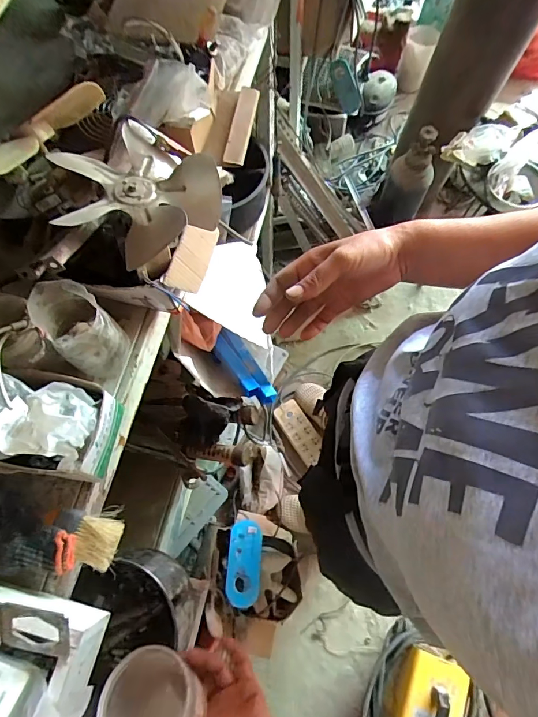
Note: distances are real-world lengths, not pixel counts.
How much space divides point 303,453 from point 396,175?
91.4 cm

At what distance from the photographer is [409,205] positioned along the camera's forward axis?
157.9cm

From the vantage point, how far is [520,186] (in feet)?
3.462

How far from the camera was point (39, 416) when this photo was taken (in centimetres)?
34.2

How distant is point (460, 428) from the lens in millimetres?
223

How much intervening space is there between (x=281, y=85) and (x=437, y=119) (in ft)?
1.465

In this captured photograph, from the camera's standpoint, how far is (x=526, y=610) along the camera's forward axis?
159 millimetres

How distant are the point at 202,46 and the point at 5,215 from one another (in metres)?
0.319

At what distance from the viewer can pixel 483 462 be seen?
20.3 cm

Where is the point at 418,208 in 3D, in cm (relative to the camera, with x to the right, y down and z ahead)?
(58.0, -58.2, 160.3)

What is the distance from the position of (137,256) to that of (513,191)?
105.9 centimetres

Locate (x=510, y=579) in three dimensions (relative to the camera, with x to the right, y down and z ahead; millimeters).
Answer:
(98, 90, 169)

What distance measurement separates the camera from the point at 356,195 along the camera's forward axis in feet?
5.041

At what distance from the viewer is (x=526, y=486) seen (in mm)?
182

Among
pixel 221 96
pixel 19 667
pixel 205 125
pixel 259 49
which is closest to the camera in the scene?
pixel 19 667

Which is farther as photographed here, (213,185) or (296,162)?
(296,162)

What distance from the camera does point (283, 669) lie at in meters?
1.130

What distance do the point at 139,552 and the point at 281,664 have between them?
0.785 meters

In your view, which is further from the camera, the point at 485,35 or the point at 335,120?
the point at 335,120

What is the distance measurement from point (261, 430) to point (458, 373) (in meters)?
1.072

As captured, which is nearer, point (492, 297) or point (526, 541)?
point (526, 541)

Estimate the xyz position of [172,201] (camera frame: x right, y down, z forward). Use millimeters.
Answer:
(-95, -154, 407)

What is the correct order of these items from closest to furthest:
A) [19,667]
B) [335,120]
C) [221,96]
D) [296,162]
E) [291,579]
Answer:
[19,667] < [221,96] < [291,579] < [296,162] < [335,120]
